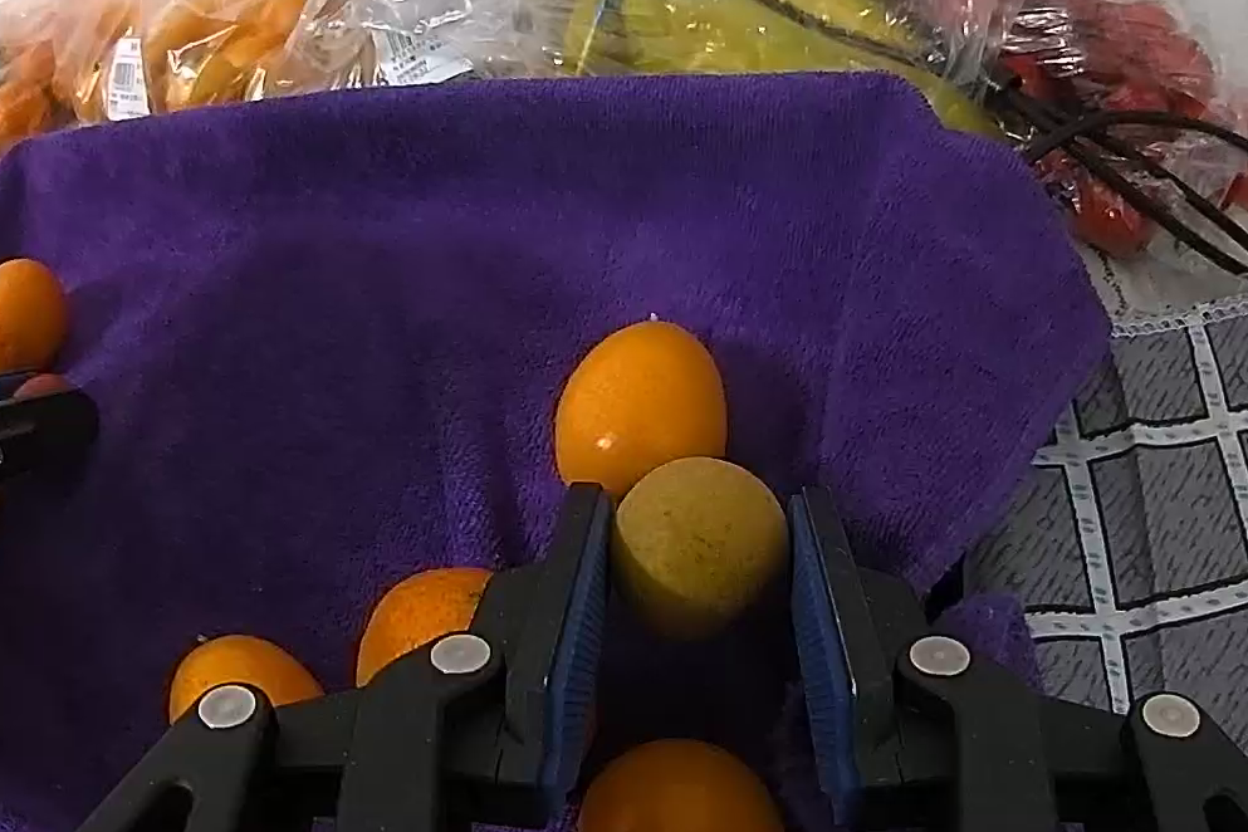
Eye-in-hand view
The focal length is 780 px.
Query: Hey, how wide's the small green-yellow fruit located at (701, 537)?
Result: 2.6 centimeters
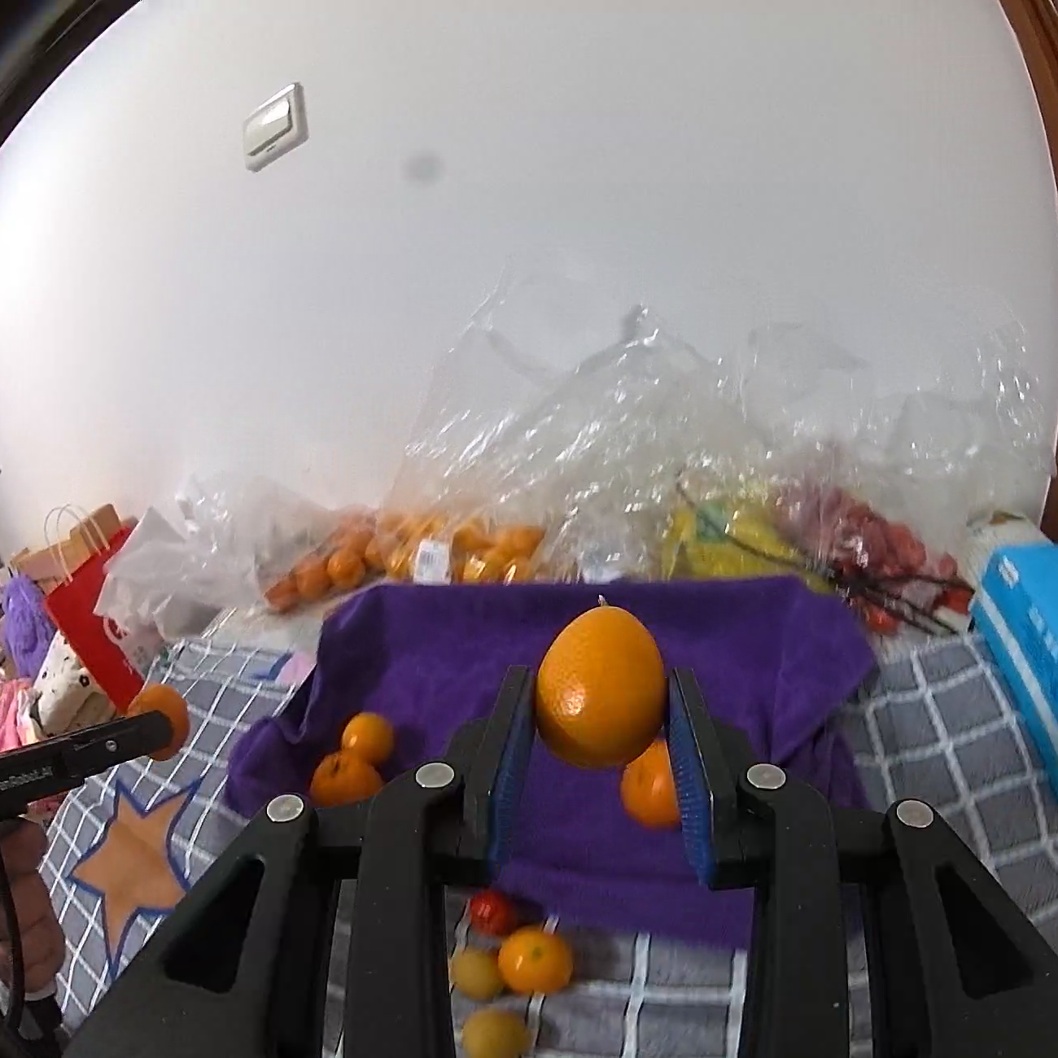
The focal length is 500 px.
Query: Hey, how wide's the larger orange located at (601, 684)?
Result: 3.1 centimeters
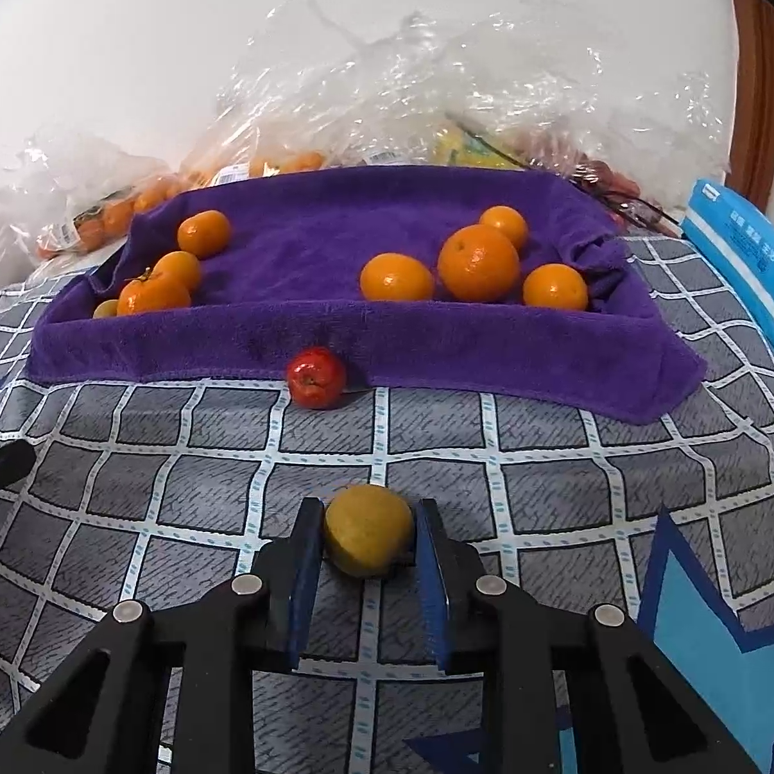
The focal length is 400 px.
Query: Hey, how wide's the small red fruit located at (316, 377)?
Result: 2.4 centimeters
